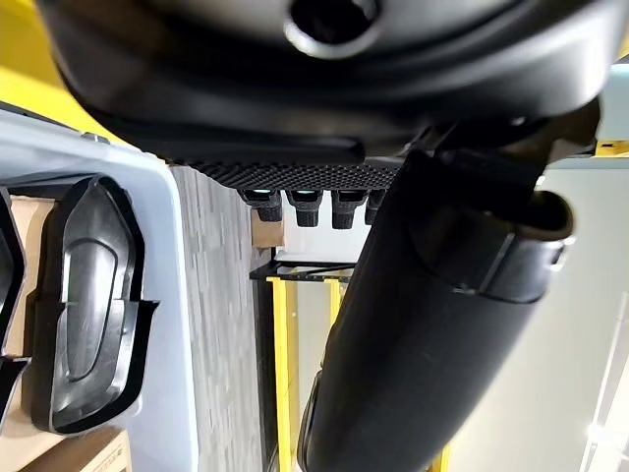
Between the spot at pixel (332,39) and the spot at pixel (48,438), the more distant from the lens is the spot at pixel (48,438).
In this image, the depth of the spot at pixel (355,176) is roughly 8.7 centimetres.
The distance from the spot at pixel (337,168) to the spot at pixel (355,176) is 0.9 centimetres.
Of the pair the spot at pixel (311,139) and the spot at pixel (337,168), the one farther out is the spot at pixel (337,168).
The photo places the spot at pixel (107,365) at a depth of 38.4 centimetres.
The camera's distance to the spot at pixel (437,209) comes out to 5.4 centimetres.
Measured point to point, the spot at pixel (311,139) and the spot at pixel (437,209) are 2.6 centimetres apart.
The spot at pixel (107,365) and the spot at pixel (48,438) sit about 9.4 centimetres from each other.
